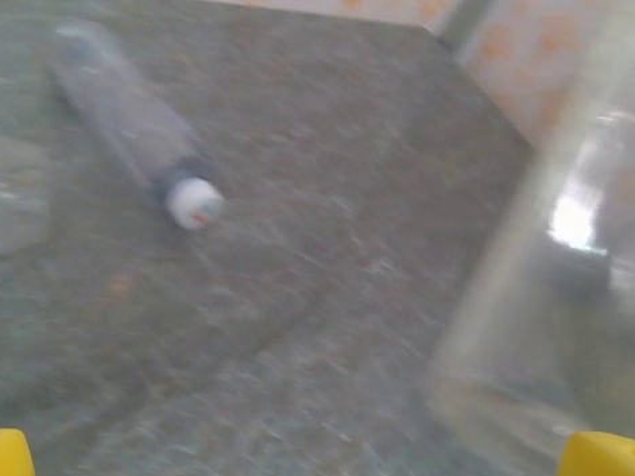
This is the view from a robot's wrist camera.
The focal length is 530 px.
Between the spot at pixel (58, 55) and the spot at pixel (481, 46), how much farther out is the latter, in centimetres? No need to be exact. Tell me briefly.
Just about 42 centimeters.
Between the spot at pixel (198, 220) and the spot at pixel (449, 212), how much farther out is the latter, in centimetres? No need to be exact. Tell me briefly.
Just about 17 centimeters.
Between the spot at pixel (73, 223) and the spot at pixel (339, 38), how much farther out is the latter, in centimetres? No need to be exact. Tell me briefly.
Just about 32 centimeters.
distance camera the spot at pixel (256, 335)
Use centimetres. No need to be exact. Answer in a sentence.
It's about 34 centimeters away.
